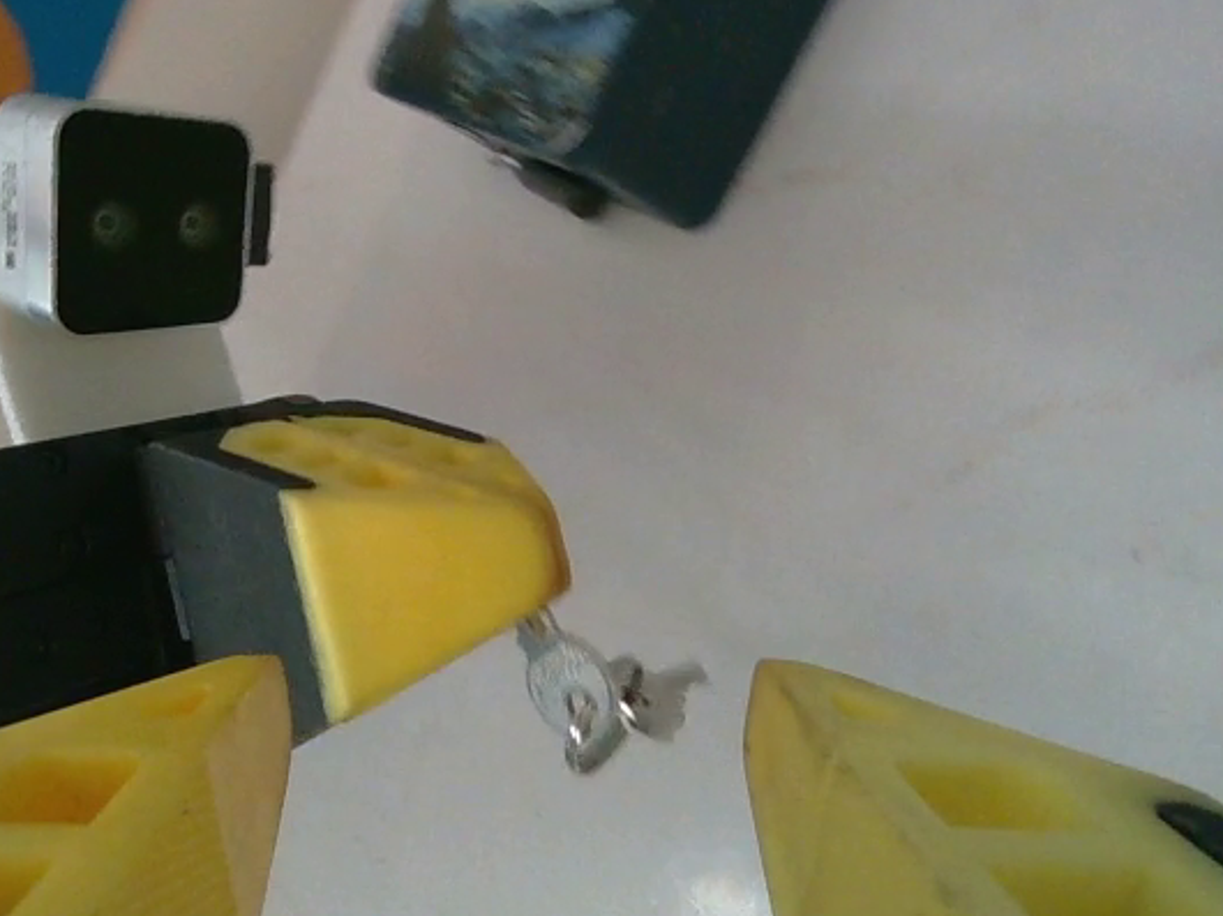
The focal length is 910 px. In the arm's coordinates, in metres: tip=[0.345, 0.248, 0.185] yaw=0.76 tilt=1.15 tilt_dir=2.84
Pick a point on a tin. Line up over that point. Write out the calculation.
Tin: at (614, 10)
Going straight down, the gripper lands at: (1087, 768)
Offset right in the image: about -0.057 m
Offset up in the image: about 0.219 m
Image right, in the arm's axes = (cos(yaw), sin(yaw)) = (cos(0.76), sin(0.76)) = (0.725, 0.689)
Image up, in the arm's axes = (-sin(yaw), cos(yaw)) = (-0.689, 0.725)
Move = offset right * image right + offset up * image up = -0.057 * (0.725, 0.689) + 0.219 * (-0.689, 0.725) = (-0.192, 0.120) m
New position = tip + move = (0.345, 0.248) + (-0.192, 0.120) = (0.153, 0.368) m
Length of the move = sqrt((-0.192)^2 + 0.120^2) = 0.226 m
Lined up already (within 0.02 m)? 0.226 >= 0.02, so no
